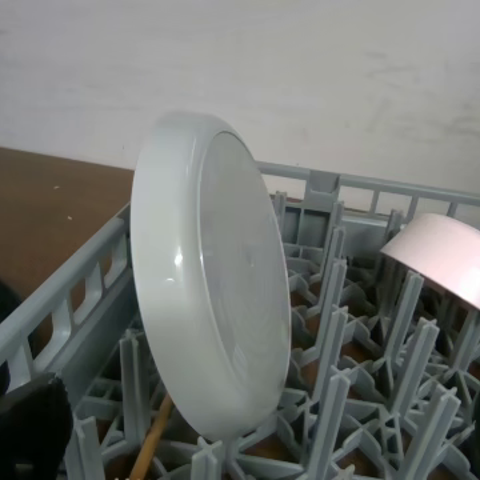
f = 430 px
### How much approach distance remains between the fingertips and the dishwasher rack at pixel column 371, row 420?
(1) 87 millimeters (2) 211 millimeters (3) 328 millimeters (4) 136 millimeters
4

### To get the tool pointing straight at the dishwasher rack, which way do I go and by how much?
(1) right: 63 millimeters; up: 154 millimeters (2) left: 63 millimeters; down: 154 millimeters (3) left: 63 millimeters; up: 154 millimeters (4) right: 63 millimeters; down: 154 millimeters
4

